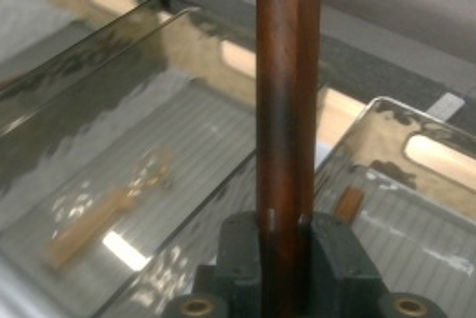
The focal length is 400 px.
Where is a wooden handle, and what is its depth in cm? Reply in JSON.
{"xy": [77, 237], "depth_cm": 30.4}
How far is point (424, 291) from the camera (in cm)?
29.4
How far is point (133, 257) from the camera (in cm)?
30.2
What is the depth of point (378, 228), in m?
0.324
